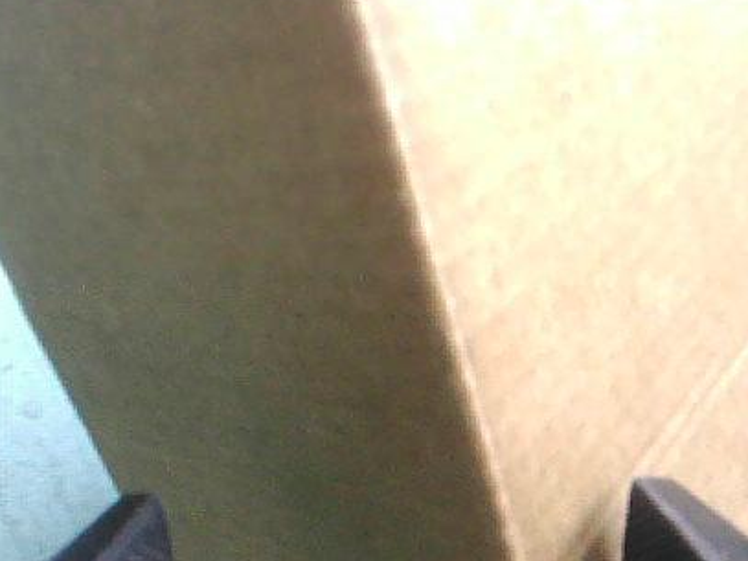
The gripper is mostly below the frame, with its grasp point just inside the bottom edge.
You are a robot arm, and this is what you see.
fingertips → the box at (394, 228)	4.7 centimeters.
